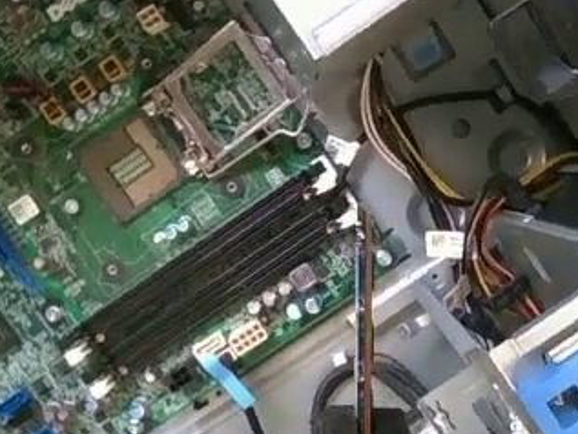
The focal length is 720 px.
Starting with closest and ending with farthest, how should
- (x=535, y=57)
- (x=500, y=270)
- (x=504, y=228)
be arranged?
(x=535, y=57), (x=504, y=228), (x=500, y=270)

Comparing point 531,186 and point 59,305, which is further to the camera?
point 59,305

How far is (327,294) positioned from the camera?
0.369m

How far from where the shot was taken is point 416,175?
362mm

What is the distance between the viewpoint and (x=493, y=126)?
37.0 centimetres

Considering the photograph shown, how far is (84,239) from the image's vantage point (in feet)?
1.217

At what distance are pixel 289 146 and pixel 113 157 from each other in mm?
88

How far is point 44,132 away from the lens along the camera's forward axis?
0.367m

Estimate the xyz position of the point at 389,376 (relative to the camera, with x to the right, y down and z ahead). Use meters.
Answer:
(0.053, 0.084, 0.378)

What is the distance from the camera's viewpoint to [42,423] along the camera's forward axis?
0.377 meters

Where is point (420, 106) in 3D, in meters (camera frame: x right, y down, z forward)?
(0.067, -0.056, 0.368)

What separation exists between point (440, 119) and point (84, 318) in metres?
0.210

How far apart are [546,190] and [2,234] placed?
0.869 ft

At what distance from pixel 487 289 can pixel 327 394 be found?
10.1 centimetres

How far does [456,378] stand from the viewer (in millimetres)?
328

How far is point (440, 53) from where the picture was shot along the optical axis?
367 mm

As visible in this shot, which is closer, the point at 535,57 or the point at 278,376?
the point at 535,57
